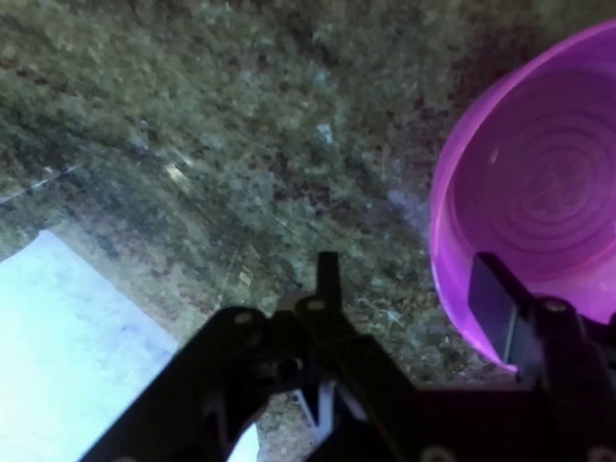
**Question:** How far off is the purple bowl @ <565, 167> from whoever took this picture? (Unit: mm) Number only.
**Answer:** 179

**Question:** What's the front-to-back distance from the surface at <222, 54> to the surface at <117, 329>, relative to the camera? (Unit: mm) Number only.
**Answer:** 40

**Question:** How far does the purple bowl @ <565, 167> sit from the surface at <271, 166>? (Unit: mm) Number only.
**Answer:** 113

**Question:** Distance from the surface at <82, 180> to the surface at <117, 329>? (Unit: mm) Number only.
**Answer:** 67

